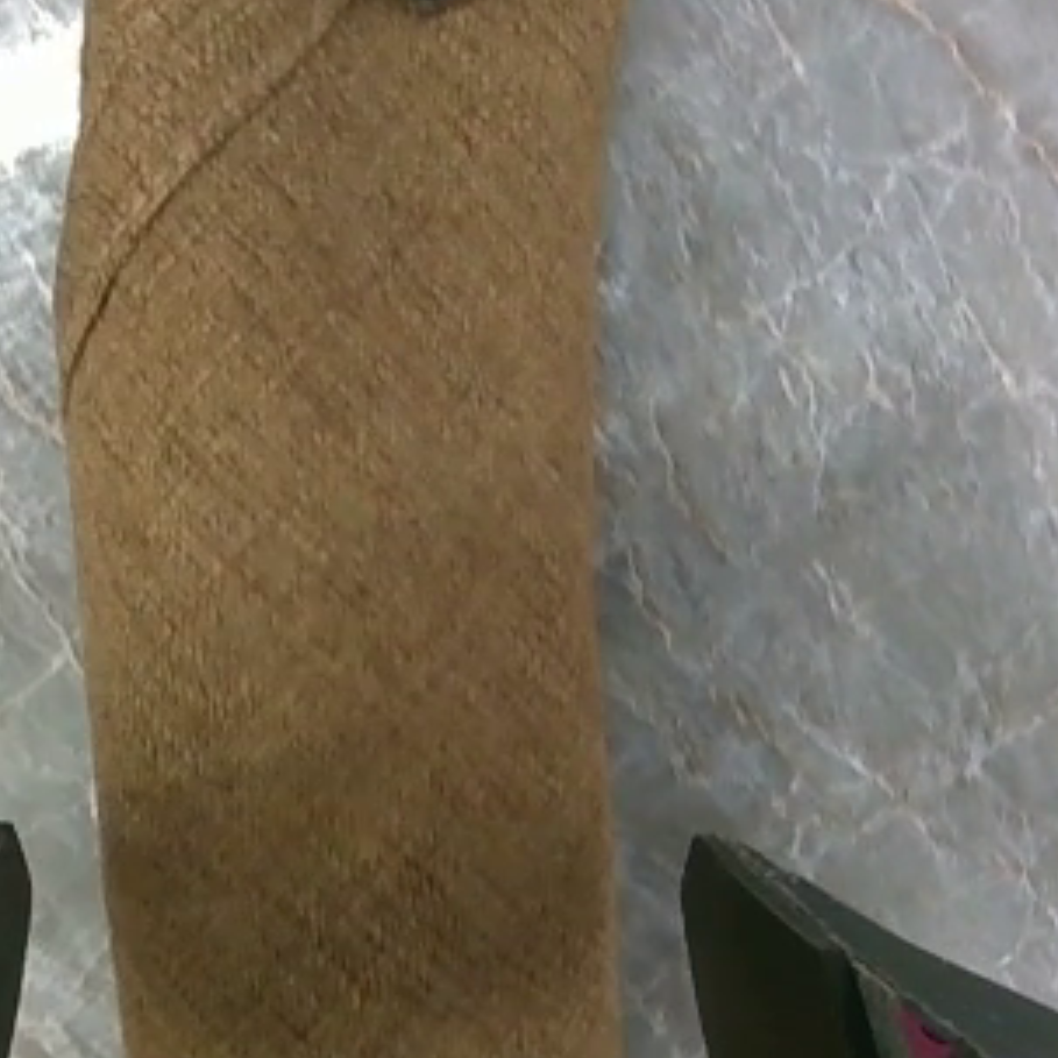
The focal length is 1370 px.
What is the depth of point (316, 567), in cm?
15.1
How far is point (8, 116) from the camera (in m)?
0.165
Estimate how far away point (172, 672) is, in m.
0.154
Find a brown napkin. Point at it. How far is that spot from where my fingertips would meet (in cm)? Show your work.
Where the fingertips would meet: at (353, 872), depth ≈ 14.9 cm
Brown napkin: at (347, 644), depth ≈ 15.3 cm
Ahead = object depth − fingertip depth = 15.3 − 14.9 = 0.4 cm
Right of the fingertips ≈ -0.1 cm
Down from the fingertips ≈ -2.5 cm
Distance = √(ahead² + right² + down²) = √(0.4² + (-0.1)² + (-2.5)²) = 2.5 cm
